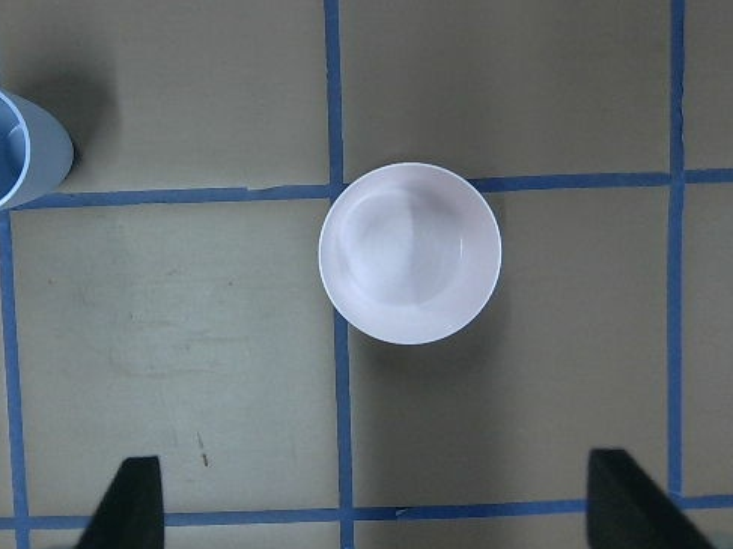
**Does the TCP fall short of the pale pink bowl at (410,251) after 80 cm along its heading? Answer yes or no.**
No.

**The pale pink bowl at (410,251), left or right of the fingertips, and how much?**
Maybe 52 mm right.

